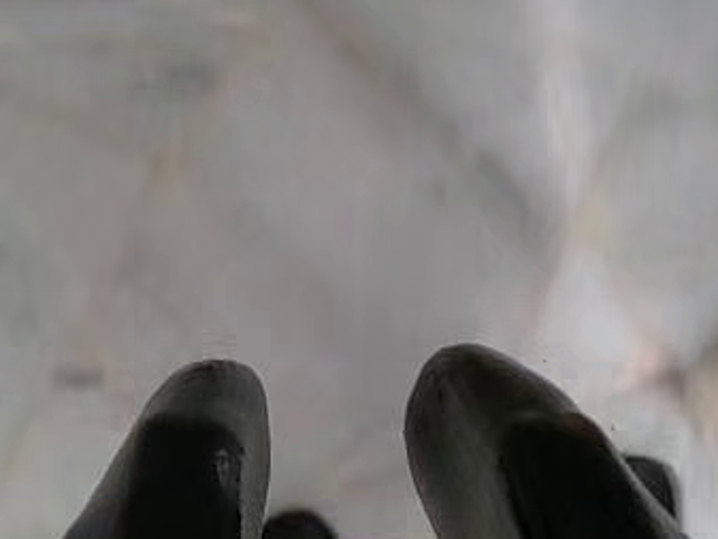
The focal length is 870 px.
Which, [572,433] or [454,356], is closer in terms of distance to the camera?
[572,433]

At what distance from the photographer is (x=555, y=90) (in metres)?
0.741

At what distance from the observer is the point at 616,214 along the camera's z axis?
0.717m

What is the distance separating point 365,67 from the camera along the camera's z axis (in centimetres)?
71.6

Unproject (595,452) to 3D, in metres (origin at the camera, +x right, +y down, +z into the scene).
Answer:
(0.020, 0.016, 0.074)

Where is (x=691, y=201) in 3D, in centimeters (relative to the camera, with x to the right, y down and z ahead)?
(27.0, -5.3, 72.9)

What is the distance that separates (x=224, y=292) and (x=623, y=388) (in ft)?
1.048

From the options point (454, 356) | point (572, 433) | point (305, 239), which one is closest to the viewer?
point (572, 433)

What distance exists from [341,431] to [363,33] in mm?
327

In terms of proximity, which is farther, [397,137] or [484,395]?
[397,137]

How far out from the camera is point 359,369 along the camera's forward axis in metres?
0.660

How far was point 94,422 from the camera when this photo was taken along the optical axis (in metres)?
0.625

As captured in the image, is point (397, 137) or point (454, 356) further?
point (397, 137)

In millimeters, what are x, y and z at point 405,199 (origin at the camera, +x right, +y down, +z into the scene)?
(37, -54, 695)

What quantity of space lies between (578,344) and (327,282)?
203 mm

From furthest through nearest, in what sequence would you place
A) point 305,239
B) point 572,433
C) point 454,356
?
point 305,239, point 454,356, point 572,433

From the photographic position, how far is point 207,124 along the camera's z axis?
68.6cm

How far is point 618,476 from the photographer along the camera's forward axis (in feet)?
0.235

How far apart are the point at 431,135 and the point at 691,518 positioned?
1.184ft

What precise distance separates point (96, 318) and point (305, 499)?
0.211 m

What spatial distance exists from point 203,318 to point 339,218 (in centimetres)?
13.4

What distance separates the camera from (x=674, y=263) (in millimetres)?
713

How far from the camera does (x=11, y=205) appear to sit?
65.4 centimetres
